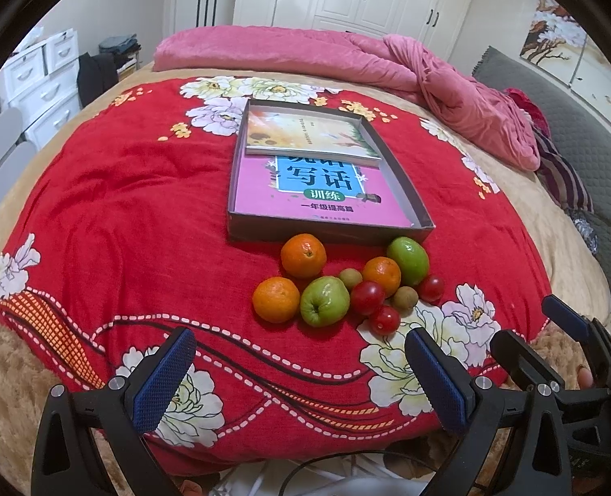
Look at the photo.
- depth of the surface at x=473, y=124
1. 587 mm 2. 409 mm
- 1
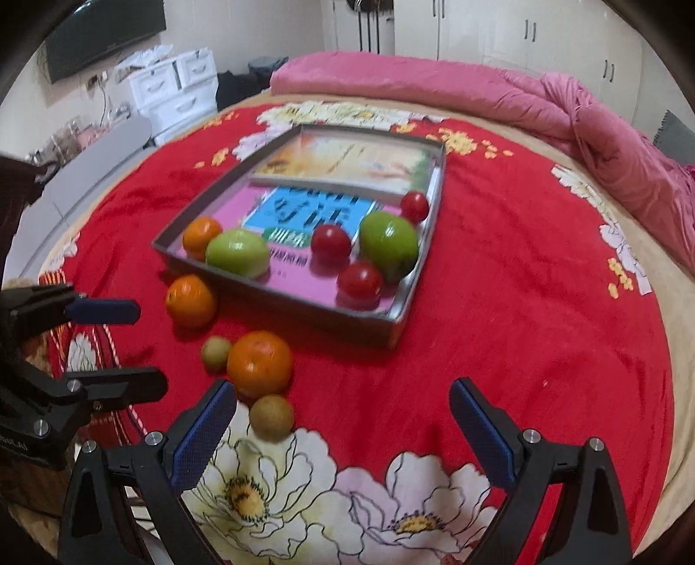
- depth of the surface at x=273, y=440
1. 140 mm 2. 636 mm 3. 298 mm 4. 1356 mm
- 1
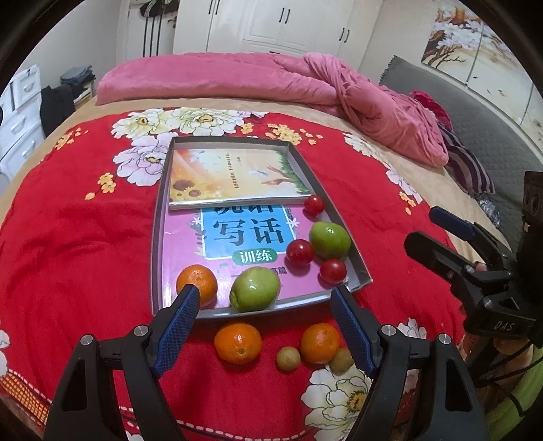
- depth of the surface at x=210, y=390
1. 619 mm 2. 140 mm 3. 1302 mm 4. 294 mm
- 2
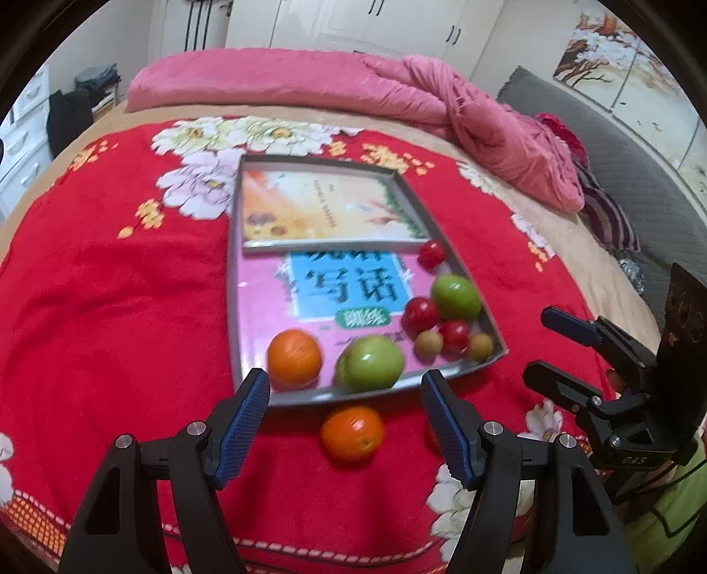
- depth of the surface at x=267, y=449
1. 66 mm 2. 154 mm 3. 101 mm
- 2
